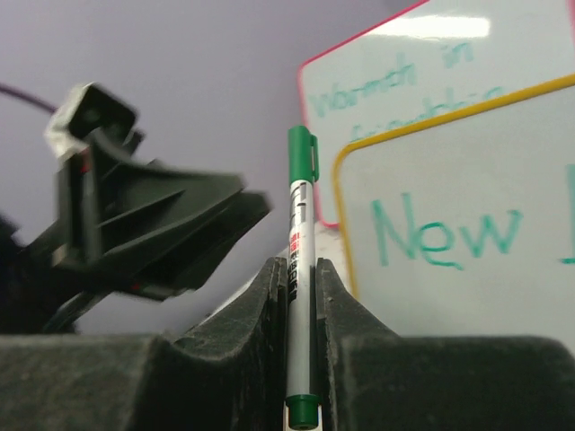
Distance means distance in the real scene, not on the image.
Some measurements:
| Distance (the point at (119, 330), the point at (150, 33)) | 500 millimetres. |
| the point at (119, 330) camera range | 705 millimetres. |
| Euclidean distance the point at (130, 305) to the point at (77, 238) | 533 millimetres. |
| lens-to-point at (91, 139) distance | 246 millimetres. |
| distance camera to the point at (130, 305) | 704 millimetres. |
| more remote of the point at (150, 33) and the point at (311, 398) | The point at (150, 33). |
